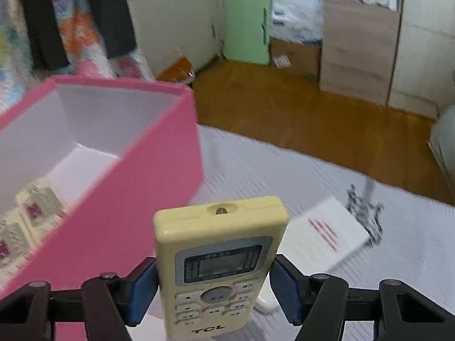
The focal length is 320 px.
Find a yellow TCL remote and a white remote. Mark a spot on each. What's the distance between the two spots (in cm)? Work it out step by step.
Yellow TCL remote: at (217, 235), depth: about 10.6 cm
White remote: at (325, 235), depth: about 26.2 cm
Gap in the image plane: about 9.6 cm
Depth gap = 26.2 - 10.6 = 15.6 cm
Total distance = sqrt(gap in the image plane^2 + depth gap^2) = sqrt(9.6^2 + 15.6^2) = 18.3 cm
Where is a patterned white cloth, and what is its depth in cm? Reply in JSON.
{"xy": [412, 235], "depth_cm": 26.7}
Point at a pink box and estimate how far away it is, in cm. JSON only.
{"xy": [147, 202], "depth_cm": 25.4}
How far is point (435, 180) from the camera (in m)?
1.295
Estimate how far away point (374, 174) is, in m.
1.355
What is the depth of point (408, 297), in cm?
7.7
